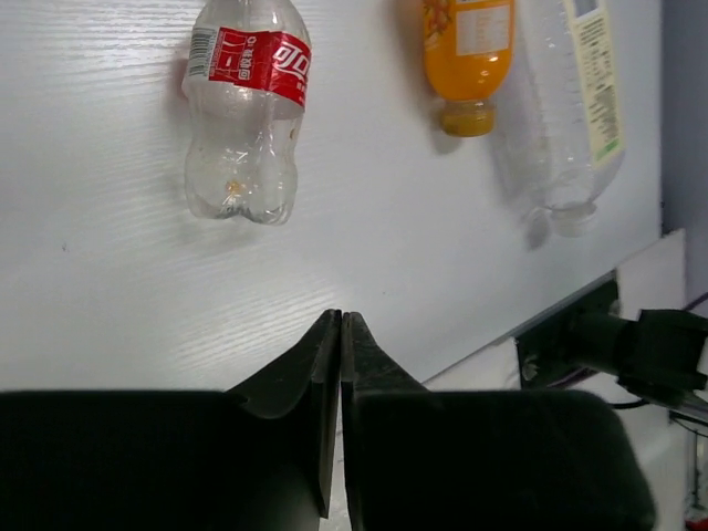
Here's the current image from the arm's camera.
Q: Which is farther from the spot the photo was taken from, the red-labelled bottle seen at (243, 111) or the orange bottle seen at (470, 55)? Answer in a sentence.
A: The orange bottle lies farther out.
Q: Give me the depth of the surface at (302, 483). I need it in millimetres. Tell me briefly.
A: 62mm or so.
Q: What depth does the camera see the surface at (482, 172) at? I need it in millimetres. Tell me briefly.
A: Maybe 389mm.
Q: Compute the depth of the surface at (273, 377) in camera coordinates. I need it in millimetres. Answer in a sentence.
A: The camera is 87mm from the surface at (273, 377).
